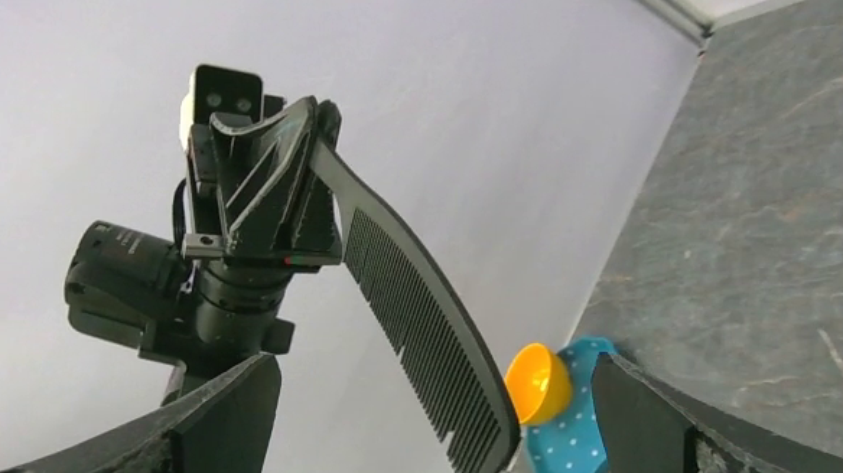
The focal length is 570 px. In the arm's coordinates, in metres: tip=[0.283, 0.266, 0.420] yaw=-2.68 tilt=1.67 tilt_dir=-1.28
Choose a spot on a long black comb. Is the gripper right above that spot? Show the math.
Long black comb: pixel (451, 368)
Spot straight below the gripper: (440, 367)
Error right in the picture ≈ 0.002 m
Error up in the picture ≈ -0.002 m
Picture right, in the arm's axes = (cos(yaw), sin(yaw)) = (cos(-2.68), sin(-2.68)) = (-0.895, -0.445)
Picture up, in the arm's axes = (-sin(yaw), cos(yaw)) = (0.445, -0.895)
Move = error right × picture right + error up × picture up = 0.002 × (-0.895, -0.445) + (-0.002) × (0.445, -0.895) = (-0.003, 0.001) m
Goal = tip + move = (0.283, 0.266) + (-0.003, 0.001) = (0.280, 0.267) m
Length of the move = √((-0.003)² + 0.001²) = 0.003 m
Lined up (within 0.02 m)? 0.003 < 0.02, so yes
